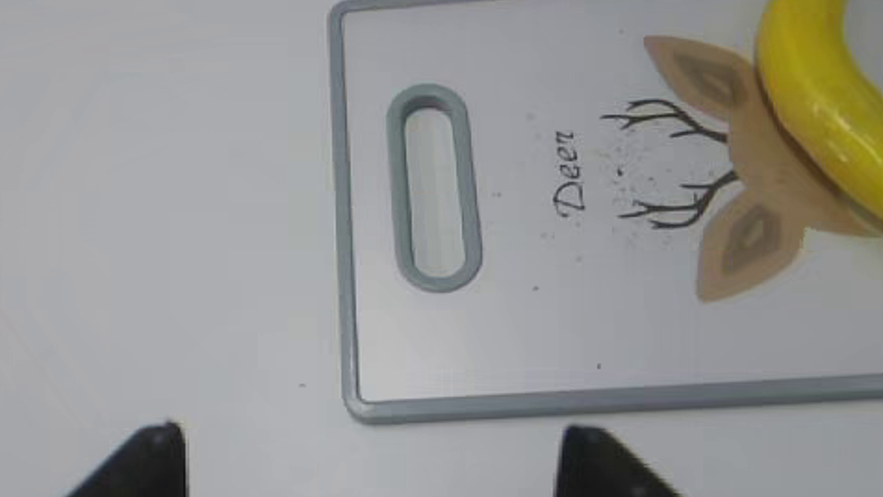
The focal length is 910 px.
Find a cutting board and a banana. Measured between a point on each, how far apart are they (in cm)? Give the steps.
Cutting board: pixel (588, 225), depth ~ 42.3 cm
Banana: pixel (831, 108), depth ~ 40.0 cm
Gap across the image ~ 11.1 cm
Depth gap = 42.3 - 40.0 = 2.3 cm
Distance = sqrt(gap across the image**2 + depth gap**2) = sqrt(11.1**2 + 2.3**2) = 11.3 cm
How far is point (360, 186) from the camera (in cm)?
44.4
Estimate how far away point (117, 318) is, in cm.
43.2
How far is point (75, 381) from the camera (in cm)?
42.2
